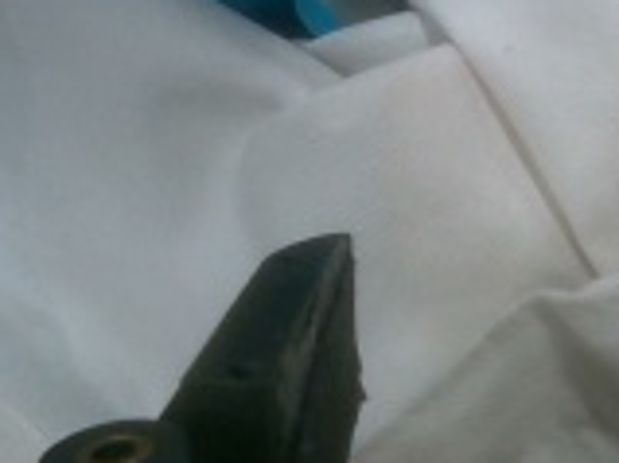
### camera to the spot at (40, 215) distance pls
Estimated at 7.5 in.

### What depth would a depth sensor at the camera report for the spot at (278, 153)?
5.9 in.

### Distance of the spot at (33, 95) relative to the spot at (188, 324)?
The distance is about 2.1 in.

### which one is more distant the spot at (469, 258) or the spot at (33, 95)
The spot at (33, 95) is more distant.

